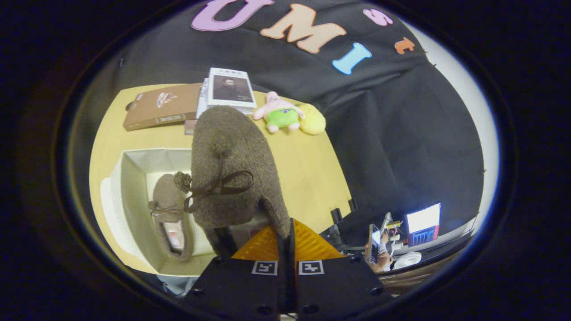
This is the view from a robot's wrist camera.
Q1. What is the depth value of the surface at (x=357, y=175)? A rough figure will do.
A1. 46 inches

Q2. Report the depth value at the surface at (x=322, y=216). A rough figure will do.
A2. 23 inches

Q3. The surface at (x=322, y=216) is how far from the surface at (x=357, y=175)? A rough figure will do.
A3. 30 inches

Q4. Camera-to-surface at (x=333, y=63) range? A rough figure will do.
A4. 25 inches

Q5. distance camera the surface at (x=314, y=187)
A rough figure will do.
A5. 24 inches

Q6. Less than 9 inches between the lens and the surface at (x=290, y=112)?
A6. No

Q7. Of the surface at (x=328, y=172) and the surface at (x=341, y=225), which is a longer way from the camera?
A7. The surface at (x=341, y=225)

